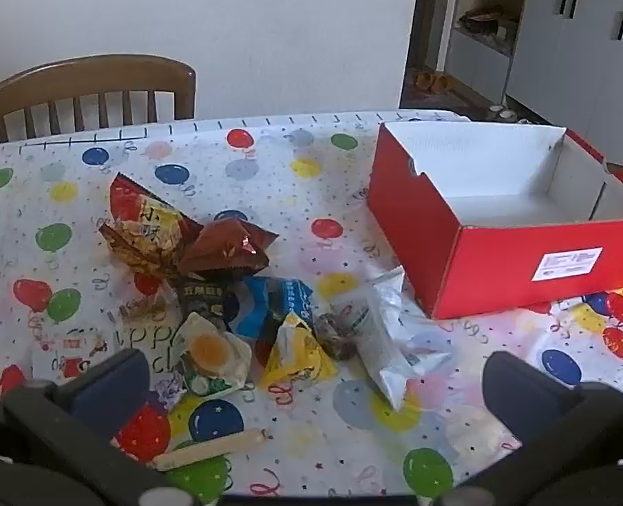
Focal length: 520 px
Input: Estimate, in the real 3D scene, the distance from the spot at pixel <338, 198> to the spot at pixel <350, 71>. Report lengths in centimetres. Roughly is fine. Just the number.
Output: 100
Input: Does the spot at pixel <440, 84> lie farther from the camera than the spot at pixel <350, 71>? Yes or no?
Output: Yes.
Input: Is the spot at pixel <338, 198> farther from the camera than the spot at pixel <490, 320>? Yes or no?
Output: Yes.
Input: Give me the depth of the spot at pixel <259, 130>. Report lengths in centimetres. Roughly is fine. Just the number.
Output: 75
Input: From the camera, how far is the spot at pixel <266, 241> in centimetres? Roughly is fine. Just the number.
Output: 51
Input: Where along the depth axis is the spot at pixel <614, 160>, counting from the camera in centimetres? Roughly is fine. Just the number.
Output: 207
